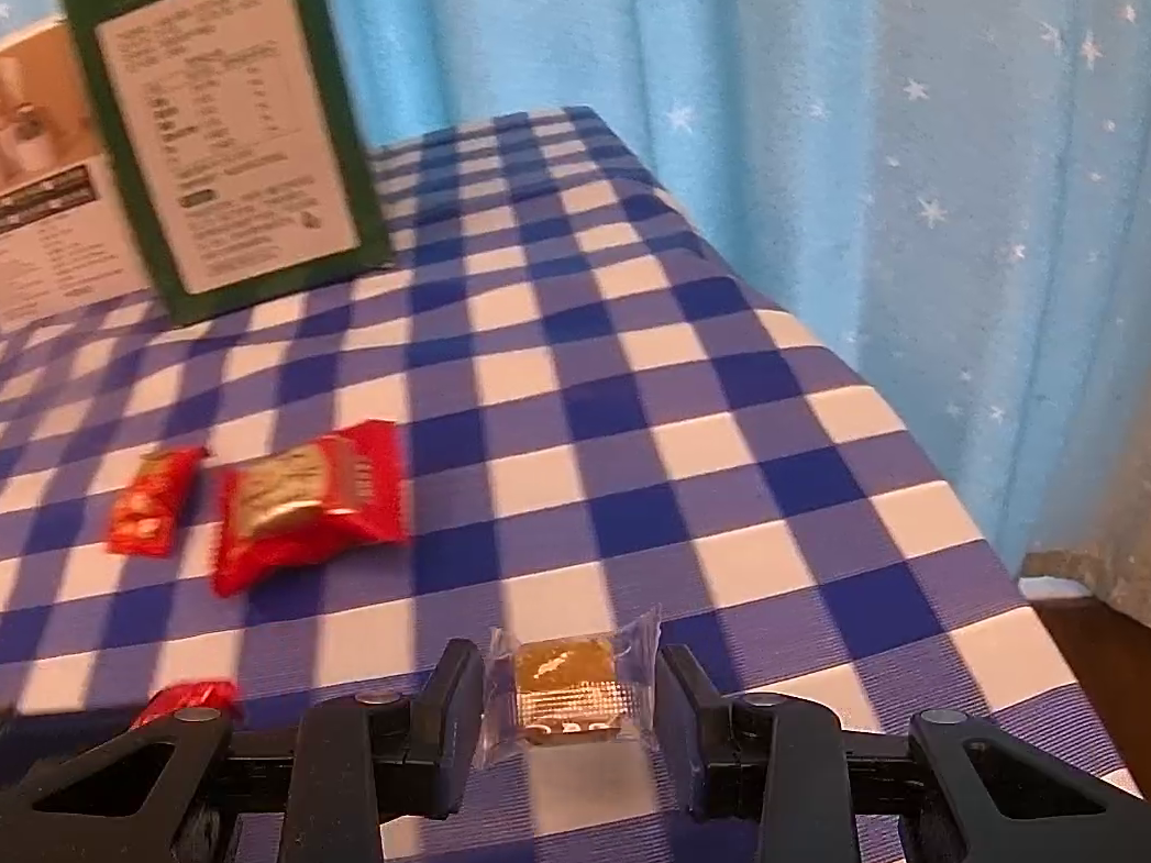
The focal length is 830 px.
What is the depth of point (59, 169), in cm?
40.2
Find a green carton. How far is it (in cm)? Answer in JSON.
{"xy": [206, 45], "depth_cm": 31.5}
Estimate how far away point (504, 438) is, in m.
0.284
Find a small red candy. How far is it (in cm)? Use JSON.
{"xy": [297, 506], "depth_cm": 23.3}
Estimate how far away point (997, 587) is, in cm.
20.3
